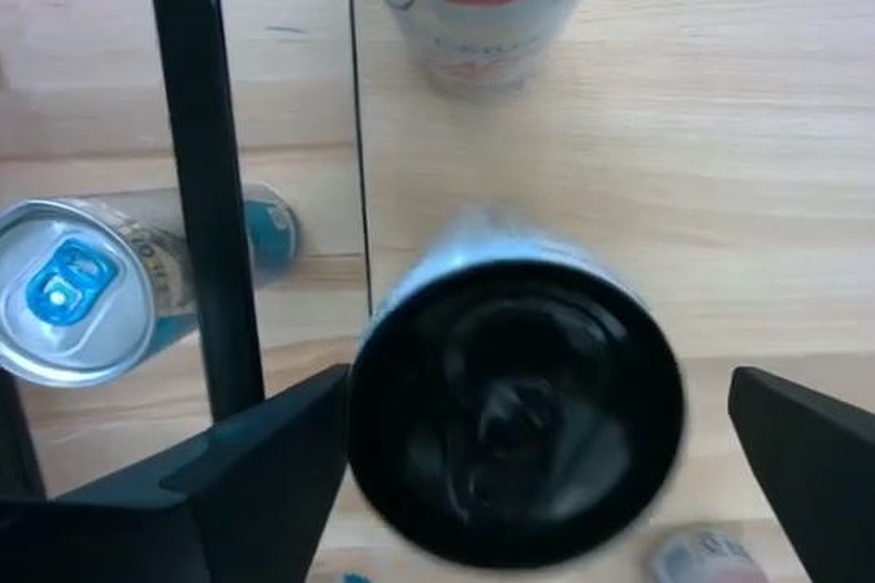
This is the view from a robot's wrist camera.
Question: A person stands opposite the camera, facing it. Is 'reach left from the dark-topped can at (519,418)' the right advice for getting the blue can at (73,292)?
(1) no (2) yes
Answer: (1) no

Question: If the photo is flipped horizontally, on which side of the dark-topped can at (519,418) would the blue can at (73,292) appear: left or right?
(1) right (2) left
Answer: (1) right

